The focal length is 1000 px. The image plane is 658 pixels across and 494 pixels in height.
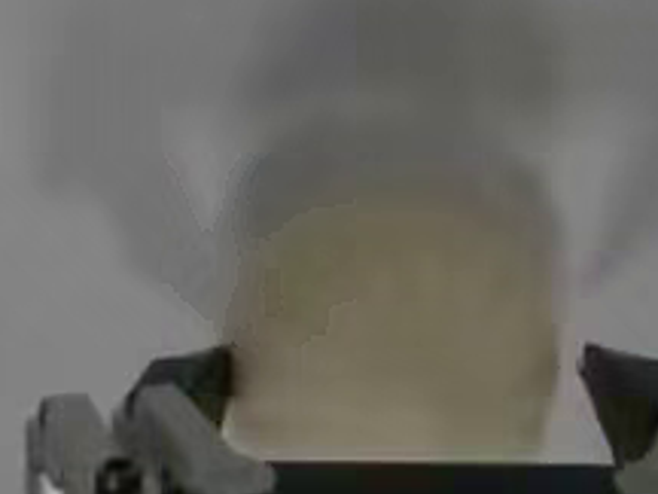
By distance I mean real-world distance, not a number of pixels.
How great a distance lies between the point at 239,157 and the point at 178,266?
0.030m

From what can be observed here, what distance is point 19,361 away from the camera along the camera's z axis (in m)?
0.242

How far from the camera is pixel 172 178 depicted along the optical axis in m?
0.240

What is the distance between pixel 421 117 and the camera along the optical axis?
9.59 inches

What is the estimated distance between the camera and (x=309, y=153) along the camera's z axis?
0.242 m

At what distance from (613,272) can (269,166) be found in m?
0.092

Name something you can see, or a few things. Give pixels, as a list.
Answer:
- bun (391, 294)

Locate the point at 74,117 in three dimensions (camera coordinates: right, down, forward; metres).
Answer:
(-0.060, -0.031, 0.235)

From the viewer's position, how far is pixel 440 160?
24.5cm

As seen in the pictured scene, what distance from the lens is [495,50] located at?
0.243 m

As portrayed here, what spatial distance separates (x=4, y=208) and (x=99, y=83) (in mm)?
36

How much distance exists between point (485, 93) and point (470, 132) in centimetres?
1.1

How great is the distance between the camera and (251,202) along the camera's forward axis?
0.242m

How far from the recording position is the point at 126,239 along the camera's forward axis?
24.1 centimetres

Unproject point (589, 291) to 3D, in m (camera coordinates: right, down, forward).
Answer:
(0.066, 0.011, 0.254)
